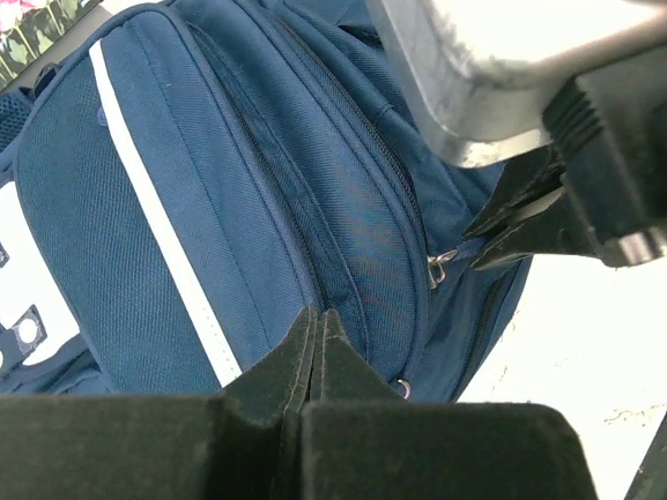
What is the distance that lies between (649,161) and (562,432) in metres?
0.074

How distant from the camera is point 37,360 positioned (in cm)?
27.2

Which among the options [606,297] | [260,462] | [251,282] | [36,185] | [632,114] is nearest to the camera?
[260,462]

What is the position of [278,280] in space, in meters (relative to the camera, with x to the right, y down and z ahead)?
(-0.021, 0.011, 0.173)

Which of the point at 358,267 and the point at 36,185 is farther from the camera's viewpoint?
the point at 36,185

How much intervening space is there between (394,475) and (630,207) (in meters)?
0.079

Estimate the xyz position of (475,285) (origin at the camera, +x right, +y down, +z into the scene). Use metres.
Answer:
(0.070, 0.018, 0.223)

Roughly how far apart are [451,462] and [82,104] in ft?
0.757

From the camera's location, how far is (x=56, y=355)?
26.6 cm

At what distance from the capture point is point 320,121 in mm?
189

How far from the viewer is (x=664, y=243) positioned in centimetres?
8.4

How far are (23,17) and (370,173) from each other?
0.316 m

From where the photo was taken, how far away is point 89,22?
324 mm

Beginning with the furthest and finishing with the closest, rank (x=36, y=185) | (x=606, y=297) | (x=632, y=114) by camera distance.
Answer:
(x=606, y=297) > (x=36, y=185) > (x=632, y=114)

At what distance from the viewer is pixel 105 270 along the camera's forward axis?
0.201 m

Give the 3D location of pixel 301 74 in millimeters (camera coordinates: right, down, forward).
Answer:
(-14, -75, 195)

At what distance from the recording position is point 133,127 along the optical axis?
19.6 cm

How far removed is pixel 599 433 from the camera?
0.290 metres

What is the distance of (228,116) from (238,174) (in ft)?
0.084

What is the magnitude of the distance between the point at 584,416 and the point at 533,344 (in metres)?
0.057

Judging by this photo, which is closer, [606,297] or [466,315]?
[466,315]

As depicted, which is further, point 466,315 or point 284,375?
point 466,315

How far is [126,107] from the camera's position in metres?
0.197
